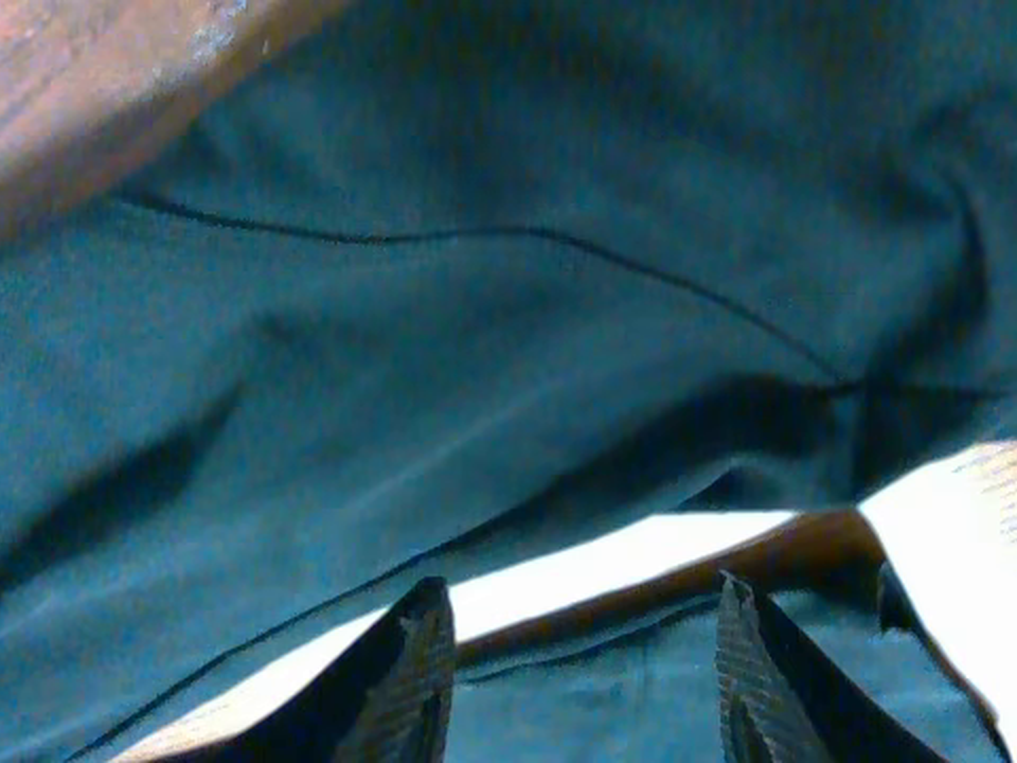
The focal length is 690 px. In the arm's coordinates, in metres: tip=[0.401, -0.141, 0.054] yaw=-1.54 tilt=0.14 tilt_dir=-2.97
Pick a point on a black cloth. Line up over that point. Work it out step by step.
Black cloth: pixel (577, 265)
Spot straight below the gripper: (582, 379)
Offset right in the image ~ 0.000 m
Offset up in the image ~ 0.027 m
Image right, in the arm's axes = (cos(yaw), sin(yaw)) = (cos(-1.54), sin(-1.54)) = (0.031, -1.000)
Image up, in the arm's axes = (-sin(yaw), cos(yaw)) = (1.000, 0.031)
Move = offset right * image right + offset up * image up = 0.000 * (0.031, -1.000) + 0.027 * (1.000, 0.031) = (0.027, 0.001) m
New position = tip + move = (0.401, -0.141) + (0.027, 0.001) = (0.428, -0.140) m
Length of the move = sqrt(0.027**2 + 0.001**2) = 0.027 m
Lined up to begin with (within 0.02 m)? 0.027 >= 0.02, so no
